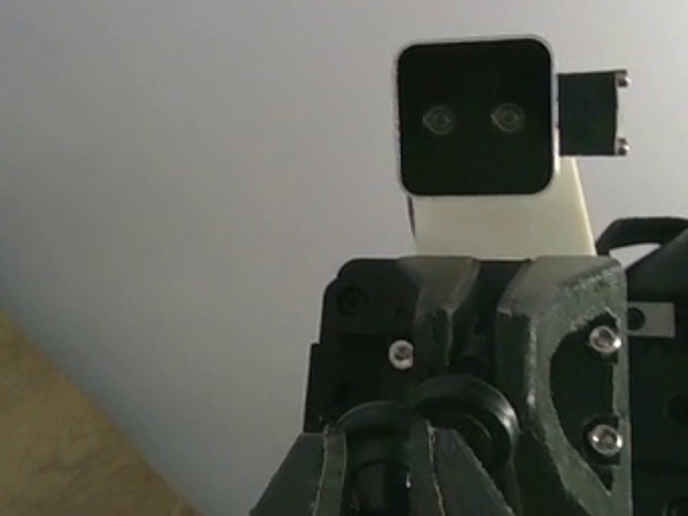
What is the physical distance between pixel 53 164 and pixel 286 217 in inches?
8.76

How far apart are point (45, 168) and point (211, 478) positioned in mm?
333

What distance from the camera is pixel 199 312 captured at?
0.75 meters

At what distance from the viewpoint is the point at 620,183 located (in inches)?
27.10

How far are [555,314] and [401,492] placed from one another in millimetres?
60

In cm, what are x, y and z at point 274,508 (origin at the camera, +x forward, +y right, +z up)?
(7.5, -0.6, -2.3)

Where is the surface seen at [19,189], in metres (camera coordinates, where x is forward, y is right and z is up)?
(0.748, -0.303, 0.065)

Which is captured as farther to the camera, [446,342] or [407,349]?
[407,349]

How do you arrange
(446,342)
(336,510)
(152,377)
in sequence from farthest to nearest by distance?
(152,377) > (446,342) > (336,510)

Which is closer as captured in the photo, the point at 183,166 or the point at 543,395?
the point at 543,395

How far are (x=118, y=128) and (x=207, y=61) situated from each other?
4.08 inches

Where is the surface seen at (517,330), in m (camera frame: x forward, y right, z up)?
(0.120, 0.026, -0.011)

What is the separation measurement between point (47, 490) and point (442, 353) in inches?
22.02

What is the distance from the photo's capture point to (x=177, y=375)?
768 millimetres

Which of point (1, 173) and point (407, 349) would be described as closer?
point (407, 349)

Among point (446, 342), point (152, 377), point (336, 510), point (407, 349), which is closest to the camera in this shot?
point (336, 510)

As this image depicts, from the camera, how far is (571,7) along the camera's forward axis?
2.166 feet

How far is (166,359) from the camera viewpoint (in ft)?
2.51

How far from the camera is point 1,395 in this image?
2.105ft

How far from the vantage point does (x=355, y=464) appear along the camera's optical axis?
0.10 m

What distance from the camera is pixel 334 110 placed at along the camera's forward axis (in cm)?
70.1

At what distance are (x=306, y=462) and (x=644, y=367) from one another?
5.40 inches

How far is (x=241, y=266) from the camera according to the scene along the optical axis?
740 millimetres
